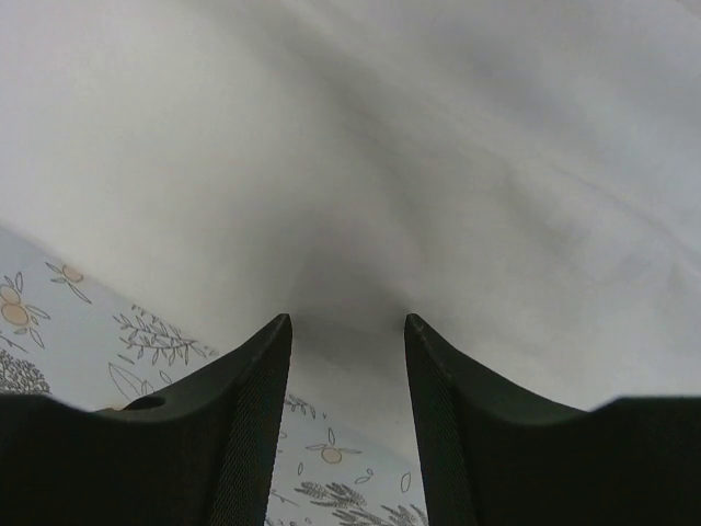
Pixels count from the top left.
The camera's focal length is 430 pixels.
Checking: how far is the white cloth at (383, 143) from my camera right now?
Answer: 12.9 centimetres
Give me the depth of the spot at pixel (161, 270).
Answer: 16.1 centimetres
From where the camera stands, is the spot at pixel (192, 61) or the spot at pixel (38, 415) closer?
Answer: The spot at pixel (38, 415)
